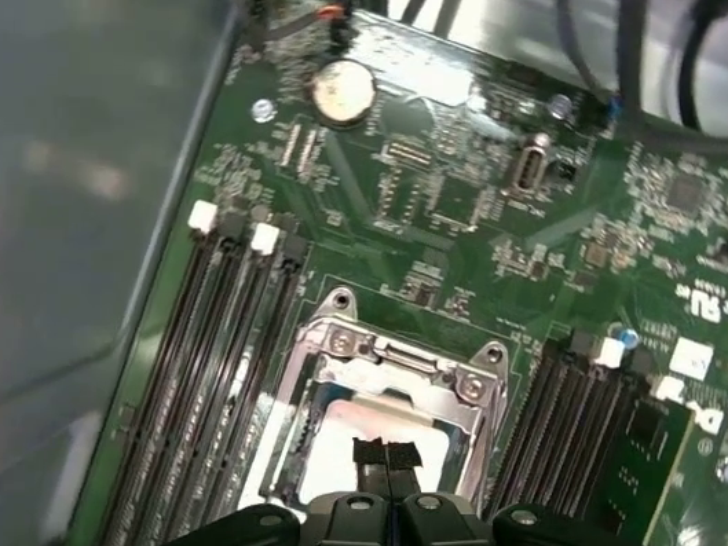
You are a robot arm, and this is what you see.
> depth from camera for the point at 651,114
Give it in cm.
18.7
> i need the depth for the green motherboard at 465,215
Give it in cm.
18.9
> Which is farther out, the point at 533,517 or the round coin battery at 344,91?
round coin battery at 344,91
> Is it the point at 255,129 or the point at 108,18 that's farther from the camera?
point at 255,129
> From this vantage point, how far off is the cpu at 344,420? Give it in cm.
18.4
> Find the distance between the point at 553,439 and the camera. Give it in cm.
19.1
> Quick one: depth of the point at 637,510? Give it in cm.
16.9
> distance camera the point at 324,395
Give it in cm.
18.5
